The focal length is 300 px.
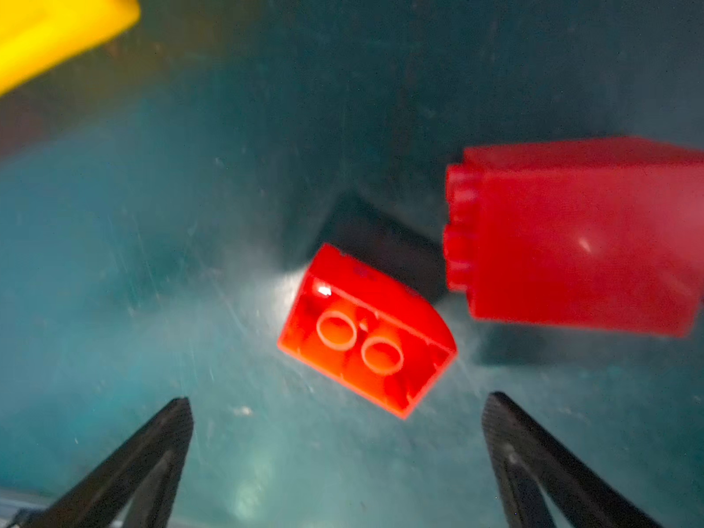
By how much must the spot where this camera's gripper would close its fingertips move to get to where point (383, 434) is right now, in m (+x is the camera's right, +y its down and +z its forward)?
(0.024, 0.028, 0.046)

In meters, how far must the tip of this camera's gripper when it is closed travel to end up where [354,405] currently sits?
0.046

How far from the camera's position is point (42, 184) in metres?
0.121

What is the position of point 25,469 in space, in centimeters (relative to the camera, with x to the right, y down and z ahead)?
(-33.6, 19.8, 28.7)

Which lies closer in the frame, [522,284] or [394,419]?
[522,284]

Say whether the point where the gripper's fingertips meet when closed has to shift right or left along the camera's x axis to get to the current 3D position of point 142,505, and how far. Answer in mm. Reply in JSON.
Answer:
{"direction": "left", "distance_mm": 46}

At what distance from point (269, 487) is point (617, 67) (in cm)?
23.5

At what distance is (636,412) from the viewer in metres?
0.111

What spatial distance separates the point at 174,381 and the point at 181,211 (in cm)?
10.1

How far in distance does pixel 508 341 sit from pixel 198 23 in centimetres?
13.9

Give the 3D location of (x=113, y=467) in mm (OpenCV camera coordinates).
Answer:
(-53, 42, 63)

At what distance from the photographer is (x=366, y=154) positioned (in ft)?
0.295

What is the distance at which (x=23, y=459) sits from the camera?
0.906ft

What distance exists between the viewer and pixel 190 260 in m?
0.122

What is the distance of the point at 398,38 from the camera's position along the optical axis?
7.6 centimetres

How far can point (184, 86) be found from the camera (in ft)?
0.298

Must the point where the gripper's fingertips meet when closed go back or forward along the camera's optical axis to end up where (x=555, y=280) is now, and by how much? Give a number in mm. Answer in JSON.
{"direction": "back", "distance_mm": 34}

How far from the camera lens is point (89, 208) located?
122 mm

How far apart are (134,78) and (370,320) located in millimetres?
111

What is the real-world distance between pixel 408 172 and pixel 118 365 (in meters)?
0.194

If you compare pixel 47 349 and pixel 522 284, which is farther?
pixel 47 349

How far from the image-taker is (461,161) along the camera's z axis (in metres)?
0.086

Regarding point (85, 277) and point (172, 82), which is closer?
point (172, 82)

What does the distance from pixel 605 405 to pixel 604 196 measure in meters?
0.090

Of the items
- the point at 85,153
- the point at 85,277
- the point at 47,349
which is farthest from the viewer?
the point at 47,349

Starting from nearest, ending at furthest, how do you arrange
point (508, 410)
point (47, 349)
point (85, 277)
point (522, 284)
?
point (522, 284) → point (508, 410) → point (85, 277) → point (47, 349)

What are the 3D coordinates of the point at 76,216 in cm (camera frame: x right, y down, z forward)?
(-12.8, -2.1, 12.5)
